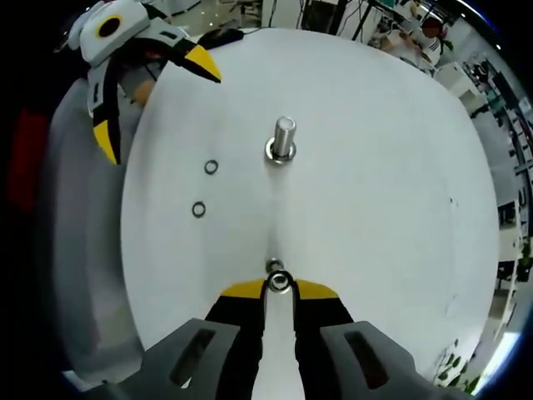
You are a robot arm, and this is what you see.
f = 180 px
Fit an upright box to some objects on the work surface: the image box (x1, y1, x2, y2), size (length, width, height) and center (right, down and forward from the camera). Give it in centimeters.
silver metal bolt: [265, 117, 296, 165], [3.4, 2.9, 6.7], [1.5, -5.9, 18.1] cm

